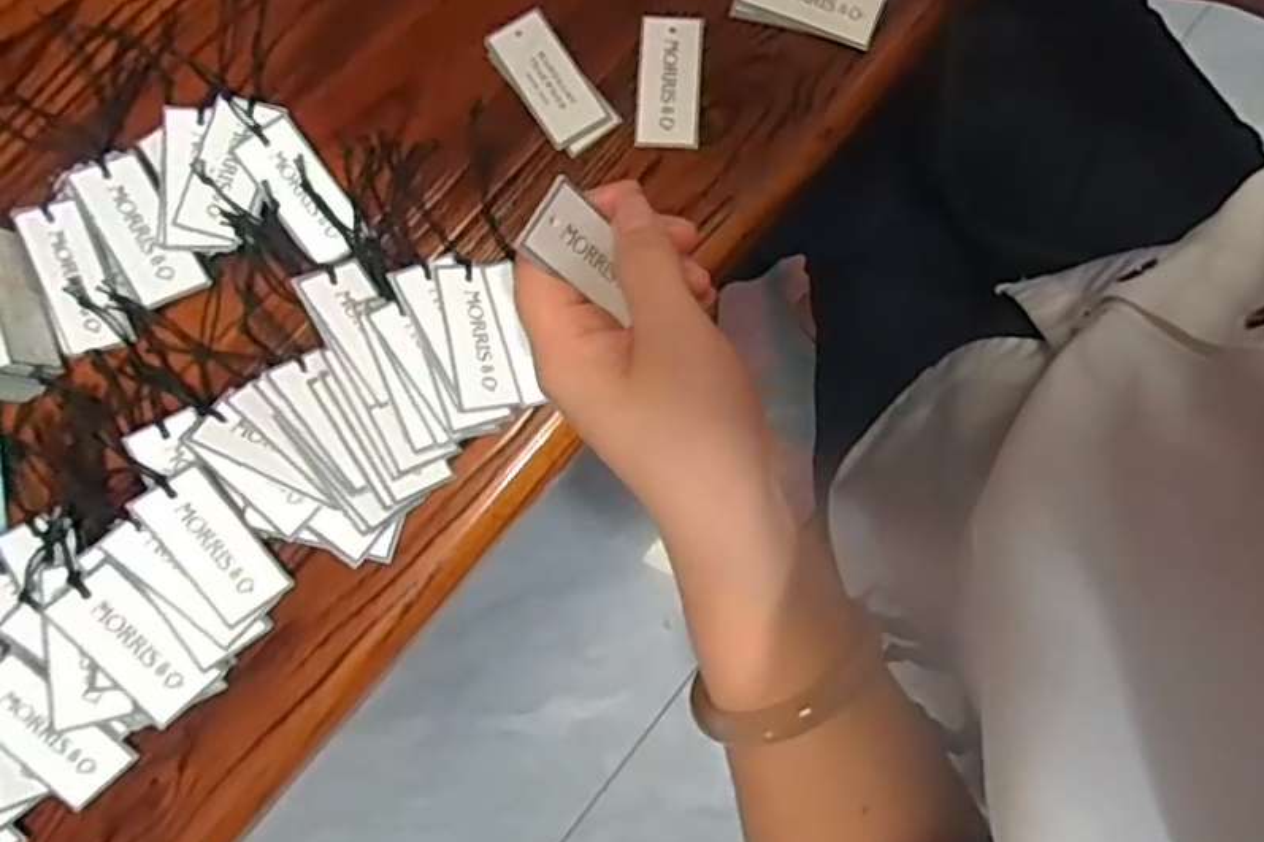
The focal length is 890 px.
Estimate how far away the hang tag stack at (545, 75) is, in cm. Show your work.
Endpoints: (507, 24), (595, 143)
Physical size ~ 6.1 cm
Apparent size = sqrt((595 - 507)**2 + (143 - 24)**2) = 148 px
Depth = focal length * physical size / apparent size = 890 * 6.1 / 148 = 36.7 cm
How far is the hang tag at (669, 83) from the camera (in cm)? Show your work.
Endpoints: (672, 16), (665, 150)
Physical size ~ 5.5 cm
Apparent size = sqrt((672 - 665)**2 + (150 - 16)**2) = 134 px
Depth = focal length * physical size / apparent size = 890 * 5.5 / 134 = 36.5 cm
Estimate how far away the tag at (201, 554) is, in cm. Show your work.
Endpoints: (156, 487), (268, 612)
Physical size ~ 6.1 cm
Apparent size = sqrt((268 - 156)**2 + (612 - 487)**2) = 168 px
Depth = focal length * physical size / apparent size = 890 * 6.1 / 168 = 32.3 cm
